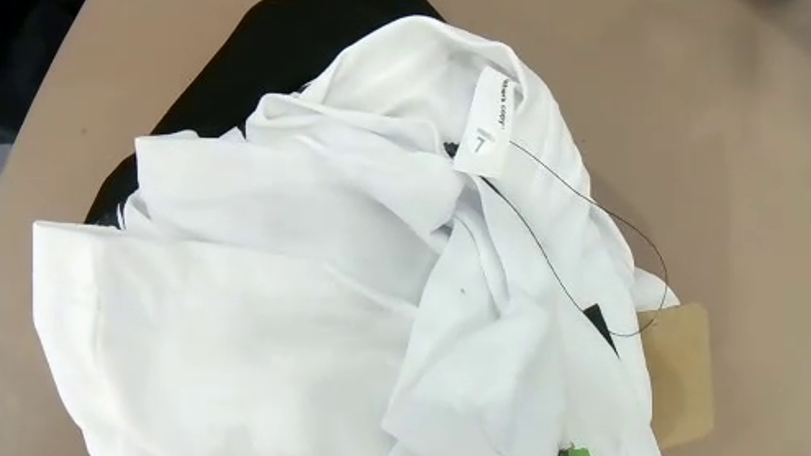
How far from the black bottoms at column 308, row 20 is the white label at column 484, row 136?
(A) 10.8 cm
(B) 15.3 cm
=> (A) 10.8 cm
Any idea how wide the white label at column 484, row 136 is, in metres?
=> 0.013 m
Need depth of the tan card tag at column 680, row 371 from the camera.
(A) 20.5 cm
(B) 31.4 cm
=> (A) 20.5 cm
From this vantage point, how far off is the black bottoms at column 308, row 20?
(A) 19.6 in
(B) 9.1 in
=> (B) 9.1 in
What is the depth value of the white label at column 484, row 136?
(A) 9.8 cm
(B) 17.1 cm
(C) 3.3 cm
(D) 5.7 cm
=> (B) 17.1 cm
